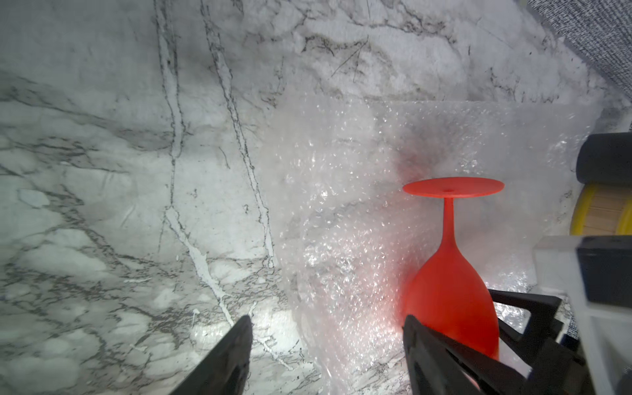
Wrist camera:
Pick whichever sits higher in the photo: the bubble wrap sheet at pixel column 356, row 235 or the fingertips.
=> the bubble wrap sheet at pixel column 356, row 235
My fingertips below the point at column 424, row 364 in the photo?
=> no
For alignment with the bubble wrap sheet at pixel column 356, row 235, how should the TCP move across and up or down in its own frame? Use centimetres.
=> 3.1 to the right, 3.1 down
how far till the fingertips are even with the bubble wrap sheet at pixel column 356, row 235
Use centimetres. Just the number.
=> 10.8
